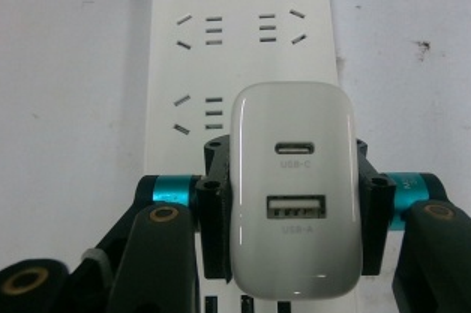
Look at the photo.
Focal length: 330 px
Is `depth(the white power strip located at (228,45)) - depth(the white charger located at (294,220))` negative or positive?
[a] positive
[b] negative
-> a
If the photo is rotated 90 degrees clockwise, which ends up farther right: the white power strip located at (228,45) or the white charger located at (294,220)?
[a] the white charger
[b] the white power strip
-> b
